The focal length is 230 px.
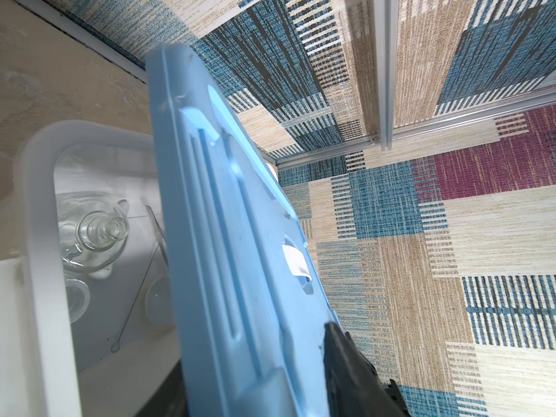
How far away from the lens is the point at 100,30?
331 mm

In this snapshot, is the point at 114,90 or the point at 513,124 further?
the point at 513,124

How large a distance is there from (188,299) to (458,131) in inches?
34.83

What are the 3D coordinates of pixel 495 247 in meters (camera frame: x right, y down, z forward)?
(0.579, 0.097, 0.645)

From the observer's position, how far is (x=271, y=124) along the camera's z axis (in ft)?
2.163

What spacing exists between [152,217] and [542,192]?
0.911m

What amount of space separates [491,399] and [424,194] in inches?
20.15

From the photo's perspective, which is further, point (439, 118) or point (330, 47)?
point (439, 118)

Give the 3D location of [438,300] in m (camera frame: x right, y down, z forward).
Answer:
(0.456, 0.245, 0.686)

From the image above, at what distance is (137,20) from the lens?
328 mm

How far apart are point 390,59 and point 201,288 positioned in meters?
0.451

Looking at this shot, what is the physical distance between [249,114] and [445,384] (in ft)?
2.830

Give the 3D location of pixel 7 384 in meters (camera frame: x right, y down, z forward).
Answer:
(-0.135, 0.082, 0.114)

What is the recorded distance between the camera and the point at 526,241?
62.1cm

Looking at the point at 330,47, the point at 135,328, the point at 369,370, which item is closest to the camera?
the point at 369,370

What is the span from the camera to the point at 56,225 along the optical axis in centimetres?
12.2

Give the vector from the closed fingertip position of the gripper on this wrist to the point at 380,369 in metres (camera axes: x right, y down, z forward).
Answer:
(0.313, 0.407, 0.635)

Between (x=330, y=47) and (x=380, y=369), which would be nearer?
(x=330, y=47)

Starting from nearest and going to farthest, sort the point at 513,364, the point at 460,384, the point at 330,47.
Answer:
1. the point at 330,47
2. the point at 513,364
3. the point at 460,384

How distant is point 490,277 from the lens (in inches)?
25.31

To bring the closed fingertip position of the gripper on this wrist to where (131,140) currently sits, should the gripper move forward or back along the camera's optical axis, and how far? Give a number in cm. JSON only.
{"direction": "forward", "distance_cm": 7.3}

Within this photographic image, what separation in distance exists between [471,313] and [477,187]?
321 millimetres

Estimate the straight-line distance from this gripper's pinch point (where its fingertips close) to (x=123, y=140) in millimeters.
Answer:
157

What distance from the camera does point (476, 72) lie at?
514 millimetres

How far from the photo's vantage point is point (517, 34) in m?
0.419

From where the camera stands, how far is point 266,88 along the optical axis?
515 millimetres

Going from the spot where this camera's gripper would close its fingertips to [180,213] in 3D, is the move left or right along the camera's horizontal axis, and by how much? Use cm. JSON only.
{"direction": "left", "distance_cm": 2.4}
